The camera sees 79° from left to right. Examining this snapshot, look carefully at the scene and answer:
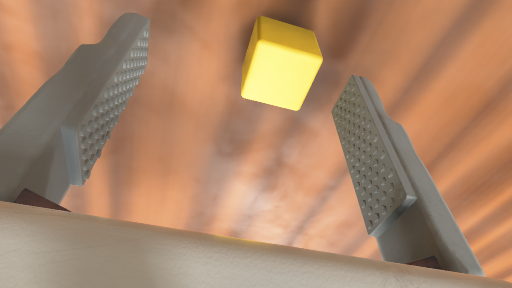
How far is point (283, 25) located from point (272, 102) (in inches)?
1.35

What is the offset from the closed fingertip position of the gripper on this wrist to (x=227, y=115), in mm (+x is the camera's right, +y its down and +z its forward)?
(-14, 19, 37)

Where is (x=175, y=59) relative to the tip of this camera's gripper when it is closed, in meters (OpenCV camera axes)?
(-0.037, -0.007, 0.013)

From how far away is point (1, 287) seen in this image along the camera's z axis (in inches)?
1.42

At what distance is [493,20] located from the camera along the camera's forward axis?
143 mm

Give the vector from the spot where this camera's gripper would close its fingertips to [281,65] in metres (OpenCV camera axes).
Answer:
(0.013, 0.003, -0.015)

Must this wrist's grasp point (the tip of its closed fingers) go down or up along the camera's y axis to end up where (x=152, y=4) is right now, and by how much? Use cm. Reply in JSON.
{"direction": "up", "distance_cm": 2.6}

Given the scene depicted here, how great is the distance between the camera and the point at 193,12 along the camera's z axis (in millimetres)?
140

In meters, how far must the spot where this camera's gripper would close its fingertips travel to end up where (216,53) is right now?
0.022

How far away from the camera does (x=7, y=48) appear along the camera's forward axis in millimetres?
151

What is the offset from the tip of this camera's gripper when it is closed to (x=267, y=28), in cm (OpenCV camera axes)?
(0.7, -1.3, -1.2)

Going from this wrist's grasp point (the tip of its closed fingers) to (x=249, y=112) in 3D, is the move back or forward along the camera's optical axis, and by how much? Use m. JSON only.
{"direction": "forward", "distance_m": 0.035}

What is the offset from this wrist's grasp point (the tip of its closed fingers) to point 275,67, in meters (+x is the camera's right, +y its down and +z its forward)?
(0.010, 0.004, -0.015)

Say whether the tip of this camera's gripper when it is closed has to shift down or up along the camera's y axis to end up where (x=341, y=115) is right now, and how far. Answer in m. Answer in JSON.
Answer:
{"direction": "down", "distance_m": 0.022}

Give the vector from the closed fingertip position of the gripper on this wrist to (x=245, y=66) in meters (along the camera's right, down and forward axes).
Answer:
(-0.002, 0.000, 0.000)

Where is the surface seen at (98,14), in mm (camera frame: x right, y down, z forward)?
(-71, -58, 140)

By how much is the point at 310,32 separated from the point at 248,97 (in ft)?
0.135

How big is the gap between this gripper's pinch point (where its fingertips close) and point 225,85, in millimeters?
27

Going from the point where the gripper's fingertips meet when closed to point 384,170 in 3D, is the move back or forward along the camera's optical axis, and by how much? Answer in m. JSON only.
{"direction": "back", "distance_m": 0.039}

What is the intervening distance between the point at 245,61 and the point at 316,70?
0.117 feet
